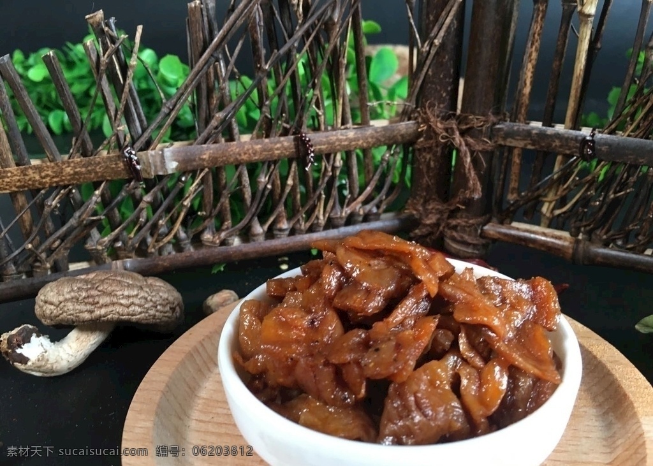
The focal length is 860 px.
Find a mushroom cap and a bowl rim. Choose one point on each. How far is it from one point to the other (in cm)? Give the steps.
Mushroom cap: pixel (111, 300), depth ~ 33.2 cm
Bowl rim: pixel (377, 448), depth ~ 23.8 cm
Gap across the image ~ 10.3 cm
Depth gap = 33.2 - 23.8 = 9.4 cm
Distance = sqrt(gap across the image**2 + depth gap**2) = sqrt(10.3**2 + 9.4**2) = 13.9 cm
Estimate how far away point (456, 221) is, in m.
0.40
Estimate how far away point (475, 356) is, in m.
0.26
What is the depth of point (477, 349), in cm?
25.9
